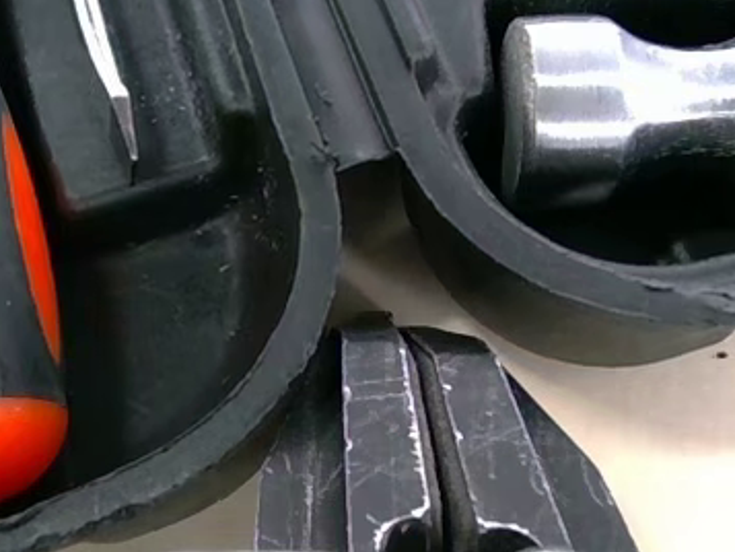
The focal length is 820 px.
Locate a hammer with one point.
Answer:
(721, 77)

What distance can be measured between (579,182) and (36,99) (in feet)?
0.223

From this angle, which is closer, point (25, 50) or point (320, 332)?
point (320, 332)

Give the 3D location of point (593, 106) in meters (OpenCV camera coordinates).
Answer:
(0.026, -0.019, 0.095)

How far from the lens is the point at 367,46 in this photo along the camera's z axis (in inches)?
3.94

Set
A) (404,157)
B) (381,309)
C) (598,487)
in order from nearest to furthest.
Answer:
1. (598,487)
2. (404,157)
3. (381,309)

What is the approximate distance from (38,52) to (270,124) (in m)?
0.034

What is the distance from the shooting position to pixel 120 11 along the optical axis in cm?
10.6

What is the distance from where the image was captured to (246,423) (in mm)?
73

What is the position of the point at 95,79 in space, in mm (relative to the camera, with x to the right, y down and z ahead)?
(-34, -25, 103)

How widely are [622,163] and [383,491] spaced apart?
5.1cm

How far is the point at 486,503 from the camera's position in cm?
6.3

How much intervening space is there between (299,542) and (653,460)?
58 mm

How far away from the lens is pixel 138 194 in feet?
0.325

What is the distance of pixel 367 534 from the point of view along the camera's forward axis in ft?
0.200

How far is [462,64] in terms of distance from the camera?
0.101 m

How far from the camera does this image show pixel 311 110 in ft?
0.318

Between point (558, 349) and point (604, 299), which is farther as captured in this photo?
point (558, 349)
